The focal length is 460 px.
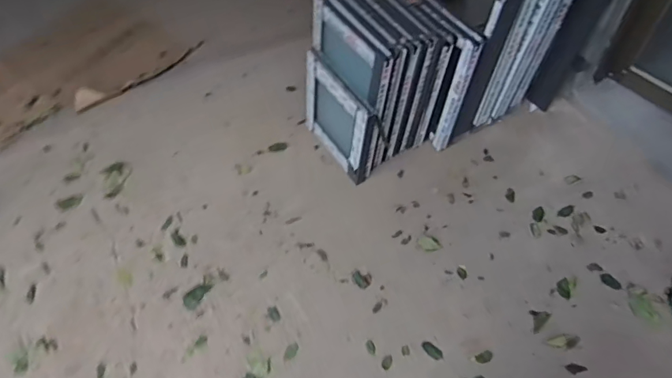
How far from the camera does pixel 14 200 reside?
186.0cm

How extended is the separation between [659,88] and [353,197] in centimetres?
126.8

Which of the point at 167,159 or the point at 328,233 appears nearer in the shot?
the point at 328,233

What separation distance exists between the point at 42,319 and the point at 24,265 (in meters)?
0.235

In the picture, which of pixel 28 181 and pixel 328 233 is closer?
pixel 328 233

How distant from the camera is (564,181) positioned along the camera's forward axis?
1.695 metres

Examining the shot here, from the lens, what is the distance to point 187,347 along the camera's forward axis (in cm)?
153.4

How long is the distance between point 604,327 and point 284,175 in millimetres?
1246

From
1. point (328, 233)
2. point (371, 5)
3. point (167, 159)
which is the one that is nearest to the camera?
point (371, 5)

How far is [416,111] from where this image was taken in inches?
65.70

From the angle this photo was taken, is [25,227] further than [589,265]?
Yes

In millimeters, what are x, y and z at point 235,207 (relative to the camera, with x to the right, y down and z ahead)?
(-383, 74, 1783)

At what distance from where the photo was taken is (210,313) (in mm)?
1577

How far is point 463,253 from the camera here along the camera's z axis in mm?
1592

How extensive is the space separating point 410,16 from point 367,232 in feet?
2.433

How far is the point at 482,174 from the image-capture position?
68.95 inches

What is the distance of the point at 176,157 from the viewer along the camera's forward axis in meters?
1.882

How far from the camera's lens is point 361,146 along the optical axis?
1.610m

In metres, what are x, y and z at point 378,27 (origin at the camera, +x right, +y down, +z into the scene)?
(0.133, -0.497, 1.445)

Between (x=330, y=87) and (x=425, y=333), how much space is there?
88.4 cm

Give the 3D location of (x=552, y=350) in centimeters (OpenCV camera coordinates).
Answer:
(68.6, 51.1, 141.1)

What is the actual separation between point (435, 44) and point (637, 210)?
0.952 m

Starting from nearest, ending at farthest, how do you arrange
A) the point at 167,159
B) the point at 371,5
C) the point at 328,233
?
the point at 371,5
the point at 328,233
the point at 167,159
